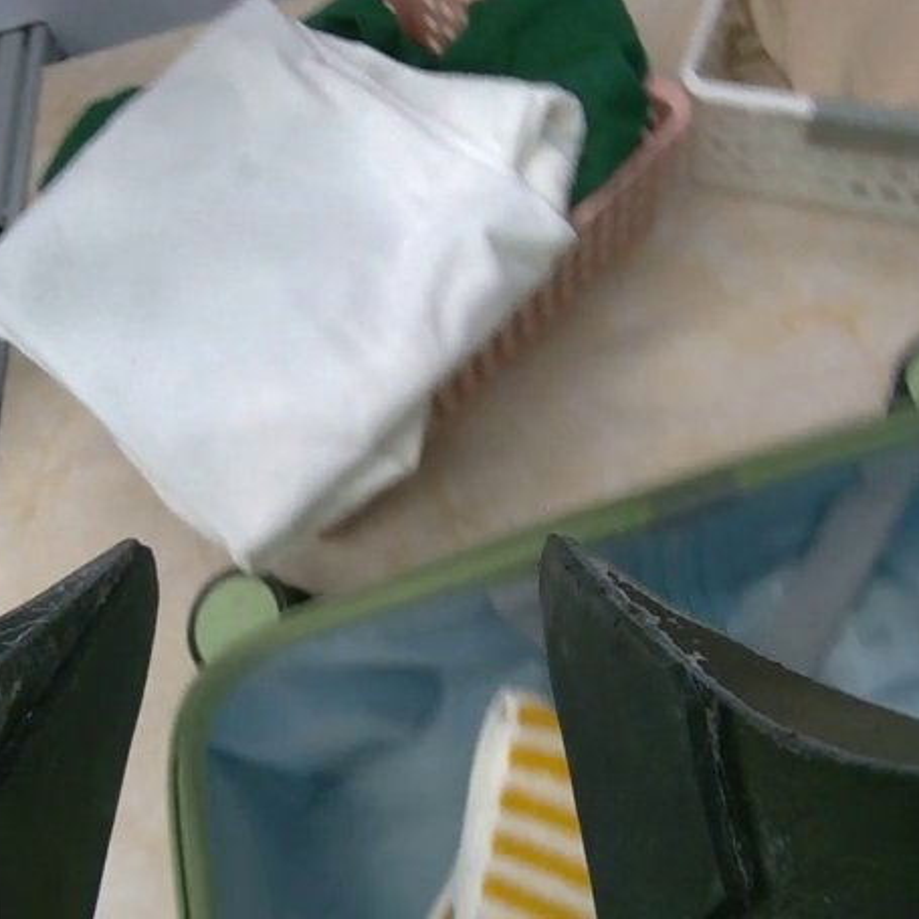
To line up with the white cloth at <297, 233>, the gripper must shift left.
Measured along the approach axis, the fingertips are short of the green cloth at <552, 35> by 368 millimetres.
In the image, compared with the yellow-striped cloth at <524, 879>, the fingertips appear higher.
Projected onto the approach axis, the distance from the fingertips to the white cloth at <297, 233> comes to 253 millimetres.
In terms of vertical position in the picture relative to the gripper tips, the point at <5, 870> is further down.
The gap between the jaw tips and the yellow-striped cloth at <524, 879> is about 220 millimetres.
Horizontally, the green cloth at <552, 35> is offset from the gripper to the right.
